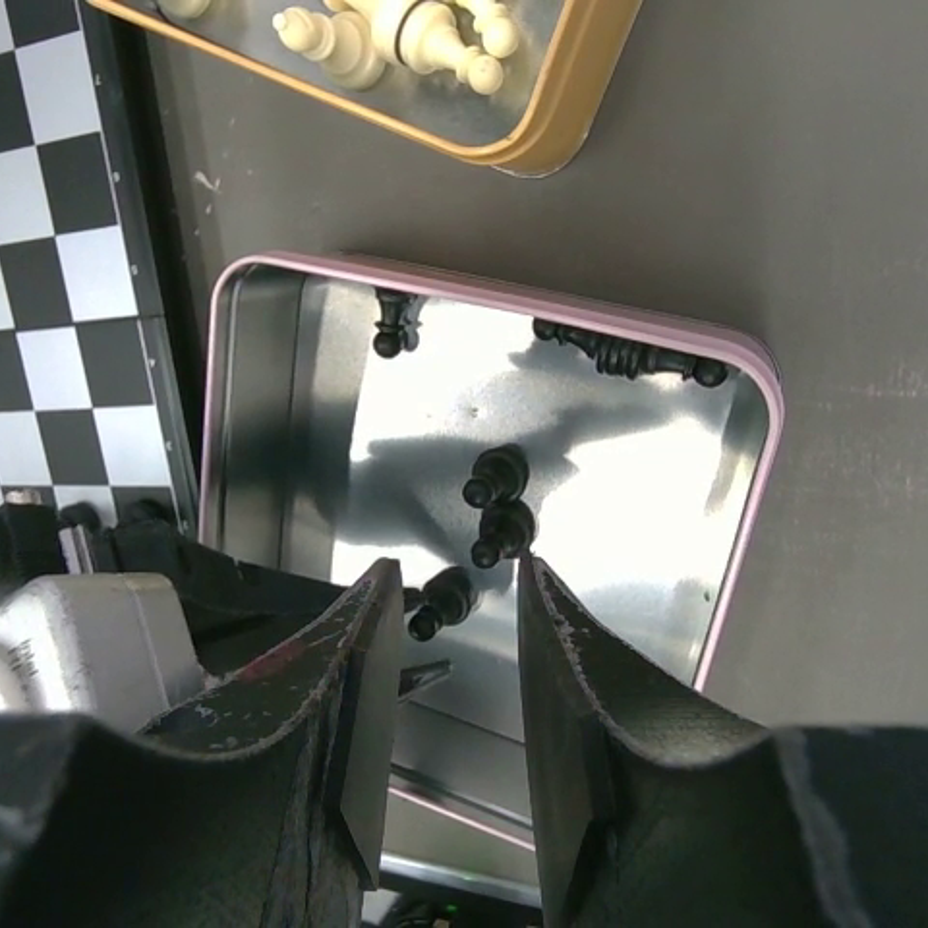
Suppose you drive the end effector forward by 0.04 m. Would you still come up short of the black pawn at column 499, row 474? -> yes
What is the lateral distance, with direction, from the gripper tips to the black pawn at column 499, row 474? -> The lateral offset of the black pawn at column 499, row 474 from the gripper fingertips is 0.011 m to the right.
